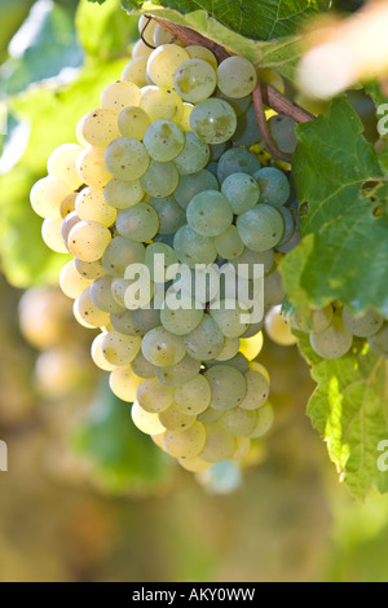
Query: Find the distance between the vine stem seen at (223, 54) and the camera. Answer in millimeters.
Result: Looks like 381 millimeters.
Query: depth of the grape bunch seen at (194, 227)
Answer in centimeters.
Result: Estimated at 35.9 centimeters.
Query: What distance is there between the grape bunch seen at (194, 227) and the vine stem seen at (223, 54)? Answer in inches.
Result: Straight line: 2.5 inches.
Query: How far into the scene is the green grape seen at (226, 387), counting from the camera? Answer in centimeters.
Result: Maybe 38.5 centimeters.
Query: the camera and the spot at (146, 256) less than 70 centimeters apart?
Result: Yes.
